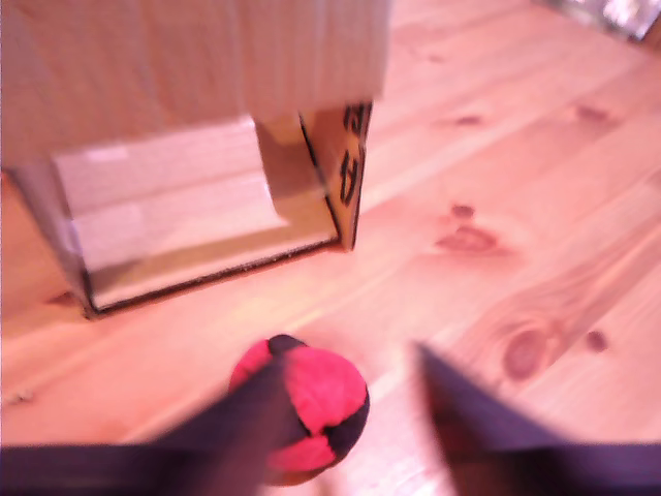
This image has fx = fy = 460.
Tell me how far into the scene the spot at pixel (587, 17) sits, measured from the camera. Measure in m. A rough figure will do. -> 0.46 m
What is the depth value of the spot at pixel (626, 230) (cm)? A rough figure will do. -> 27 cm
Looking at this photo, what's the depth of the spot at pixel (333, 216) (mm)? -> 267 mm
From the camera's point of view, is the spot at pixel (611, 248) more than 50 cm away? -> no
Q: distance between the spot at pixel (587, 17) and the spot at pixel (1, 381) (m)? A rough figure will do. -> 0.56 m
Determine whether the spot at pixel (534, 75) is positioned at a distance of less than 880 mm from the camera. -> yes
